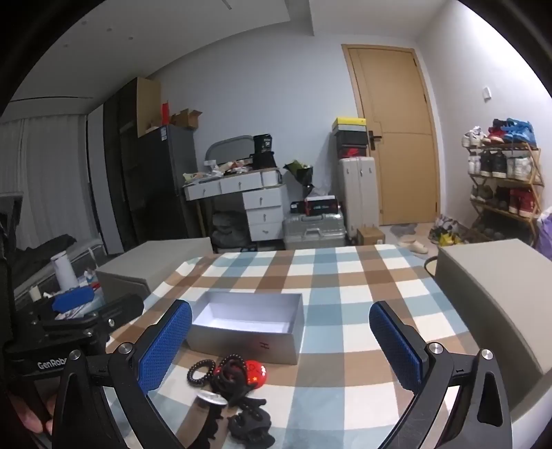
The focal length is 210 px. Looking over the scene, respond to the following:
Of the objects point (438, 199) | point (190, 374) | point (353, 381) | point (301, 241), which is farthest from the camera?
point (438, 199)

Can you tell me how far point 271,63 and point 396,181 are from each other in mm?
1907

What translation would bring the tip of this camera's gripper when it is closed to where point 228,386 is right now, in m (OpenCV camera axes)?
(-0.064, 0.136, 0.073)

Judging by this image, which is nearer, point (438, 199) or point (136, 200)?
point (438, 199)

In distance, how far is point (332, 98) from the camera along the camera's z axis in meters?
1.807

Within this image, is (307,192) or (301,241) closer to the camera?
(301,241)

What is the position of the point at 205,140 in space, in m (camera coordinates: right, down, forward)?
(-0.889, -1.161, 2.167)

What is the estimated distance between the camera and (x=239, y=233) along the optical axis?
2098mm

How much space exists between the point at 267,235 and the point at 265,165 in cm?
63.8

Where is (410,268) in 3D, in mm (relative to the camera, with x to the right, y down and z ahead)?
(321, 70, 460)

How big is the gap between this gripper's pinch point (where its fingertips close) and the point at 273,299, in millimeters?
226

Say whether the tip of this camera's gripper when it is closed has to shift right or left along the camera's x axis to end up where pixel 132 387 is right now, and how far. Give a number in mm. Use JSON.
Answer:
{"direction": "left", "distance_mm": 49}

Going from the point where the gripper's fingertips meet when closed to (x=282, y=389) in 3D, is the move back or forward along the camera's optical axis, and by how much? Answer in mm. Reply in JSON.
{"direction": "forward", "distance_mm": 96}

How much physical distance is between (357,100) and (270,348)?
2.341 meters

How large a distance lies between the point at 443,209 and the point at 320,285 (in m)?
2.347

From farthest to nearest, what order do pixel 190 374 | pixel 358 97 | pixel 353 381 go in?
pixel 358 97 → pixel 190 374 → pixel 353 381

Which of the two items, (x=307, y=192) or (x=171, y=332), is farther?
(x=307, y=192)

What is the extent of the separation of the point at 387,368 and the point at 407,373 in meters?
0.222

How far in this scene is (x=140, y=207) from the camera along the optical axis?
6.933ft

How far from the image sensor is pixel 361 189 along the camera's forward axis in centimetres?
160.6

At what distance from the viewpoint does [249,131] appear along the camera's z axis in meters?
2.063

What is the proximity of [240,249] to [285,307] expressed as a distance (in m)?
1.751

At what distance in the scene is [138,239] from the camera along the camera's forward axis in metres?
2.270

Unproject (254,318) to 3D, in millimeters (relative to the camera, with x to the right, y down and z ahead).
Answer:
(-51, 144, 368)

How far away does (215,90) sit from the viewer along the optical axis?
6.389 ft

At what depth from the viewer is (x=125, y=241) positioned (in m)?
2.357

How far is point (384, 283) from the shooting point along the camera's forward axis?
0.422 m
